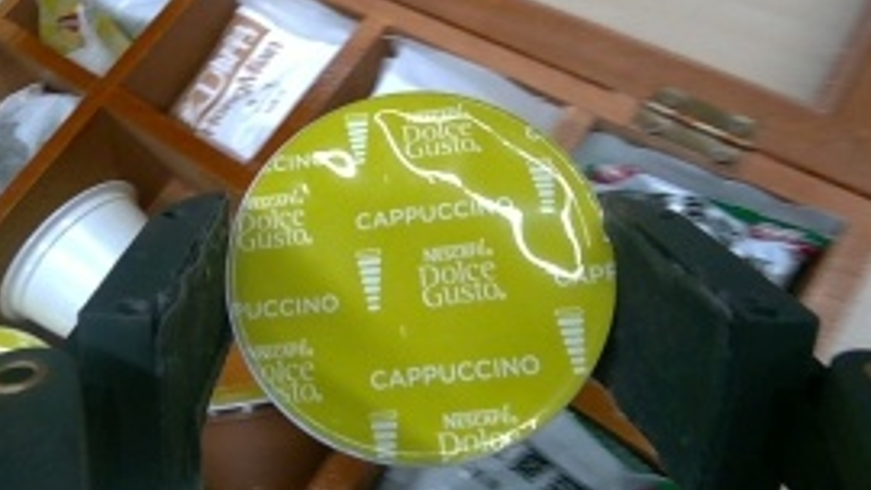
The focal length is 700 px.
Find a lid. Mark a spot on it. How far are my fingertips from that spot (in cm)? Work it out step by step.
Where the fingertips would meet: pixel (402, 237), depth ≈ 11.2 cm
Lid: pixel (420, 253), depth ≈ 8.8 cm
Forward = object depth - fingertip depth = 8.8 - 11.2 = -2.4 cm
Right of the fingertips ≈ 0.0 cm
Down from the fingertips ≈ 0.1 cm
Total distance = √(forward² + right² + down²) = √((-2.4)² + 0.0² + 0.1²) = 2.4 cm
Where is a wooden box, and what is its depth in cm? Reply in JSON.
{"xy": [820, 149], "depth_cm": 15.5}
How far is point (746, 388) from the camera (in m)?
0.07
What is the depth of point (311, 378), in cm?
8.7
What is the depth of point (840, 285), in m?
0.14
